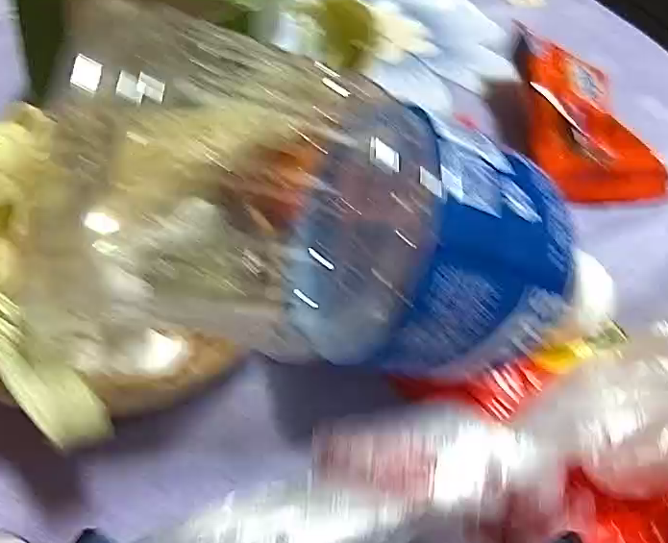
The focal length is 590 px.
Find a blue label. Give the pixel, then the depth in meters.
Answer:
(490,253), 0.121 meters

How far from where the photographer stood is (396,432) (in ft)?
0.407

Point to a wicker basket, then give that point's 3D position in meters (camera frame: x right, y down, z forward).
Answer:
[151, 375], at (-0.041, 0.023, 0.127)

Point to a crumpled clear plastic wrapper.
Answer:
(343, 519)

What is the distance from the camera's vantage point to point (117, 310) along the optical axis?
11.4 centimetres

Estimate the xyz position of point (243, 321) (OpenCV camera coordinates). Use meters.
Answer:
(-0.018, 0.010, 0.119)

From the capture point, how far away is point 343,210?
11.6 centimetres

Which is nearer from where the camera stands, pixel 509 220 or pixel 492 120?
pixel 509 220

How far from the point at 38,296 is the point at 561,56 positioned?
0.258 metres

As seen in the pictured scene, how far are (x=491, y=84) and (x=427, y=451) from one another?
0.232 metres

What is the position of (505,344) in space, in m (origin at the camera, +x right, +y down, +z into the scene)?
(0.040, 0.016, 0.133)

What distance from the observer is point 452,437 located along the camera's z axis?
4.89 inches

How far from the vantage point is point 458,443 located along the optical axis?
124mm

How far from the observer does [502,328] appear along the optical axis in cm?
12.9

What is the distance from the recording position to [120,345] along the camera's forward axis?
0.121 meters

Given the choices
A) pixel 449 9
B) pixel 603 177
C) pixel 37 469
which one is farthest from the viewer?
pixel 449 9

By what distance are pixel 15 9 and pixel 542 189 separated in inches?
8.09

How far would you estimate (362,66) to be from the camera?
19.5 centimetres

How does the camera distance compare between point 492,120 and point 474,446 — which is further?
point 492,120

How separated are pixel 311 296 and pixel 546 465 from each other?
2.60 inches
